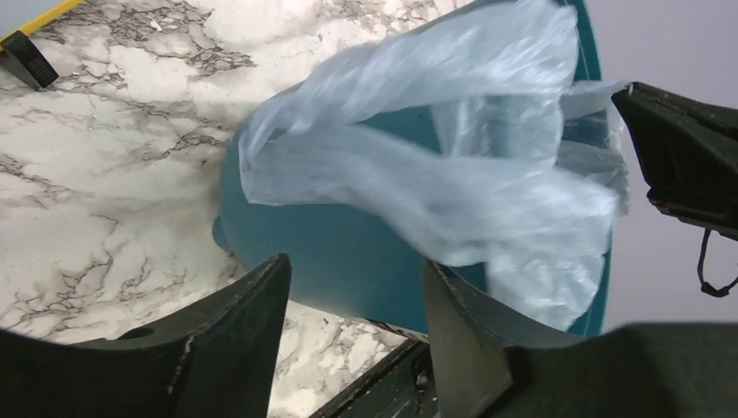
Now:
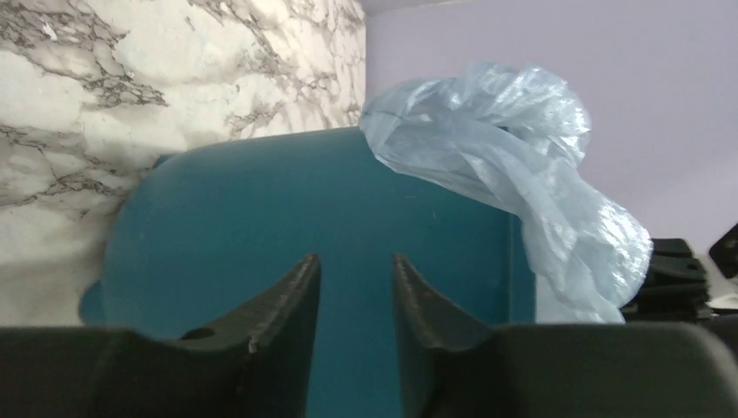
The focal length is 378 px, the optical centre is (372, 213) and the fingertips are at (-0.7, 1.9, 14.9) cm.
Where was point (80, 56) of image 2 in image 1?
[180, 39]
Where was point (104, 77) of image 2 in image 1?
[200, 52]
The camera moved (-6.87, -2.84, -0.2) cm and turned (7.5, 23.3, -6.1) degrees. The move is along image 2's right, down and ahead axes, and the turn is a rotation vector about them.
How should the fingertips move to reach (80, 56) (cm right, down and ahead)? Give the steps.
In image 1: (180, 39)
Lens distortion: small
Without the rotation = (180, 39) rotated by (-7.5, -23.3, 6.1) degrees = (-29, 13)
Shift in x = -29 - 80 = -109 px
Pixels from centre = -29 - 372 = -401 px
Depth = (focal length · move right - pixels from centre · move ahead) / shift = (378 · (-6.87) - (-401) · (-0.2)) / (-109) = (-2596.86 - 80.2) / (-109) = -2677.06 / (-109) = 24.6 cm
Right of the camera ≈ -19.3 cm
Down from the camera ≈ -10.4 cm
Offset = (right, down, depth) - fingertips = (-19.3, -10.4, 24.6) - (-0.7, 1.9, 14.9) = (-18.6, -12.3, 9.7) cm
Between the fingers? no
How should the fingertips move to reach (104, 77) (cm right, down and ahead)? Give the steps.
In image 1: (200, 52)
Lens distortion: small
Without the rotation = (200, 52) rotated by (-7.5, -23.3, 6.1) degrees = (1, 36)
Shift in x = 1 - 104 = -103 px
Pixels from centre = 1 - 372 = -371 px
Depth = (focal length · move right - pixels from centre · move ahead) / shift = (378 · (-6.87) - (-371) · (-0.2)) / (-103) = (-2596.86 - 74.2) / (-103) = -2671.06 / (-103) = 25.9 cm
Right of the camera ≈ -18.7 cm
Down from the camera ≈ -9.4 cm
Offset = (right, down, depth) - fingertips = (-18.7, -9.4, 25.9) - (-0.7, 1.9, 14.9) = (-18.0, -11.3, 11.0) cm
Between the fingers? no
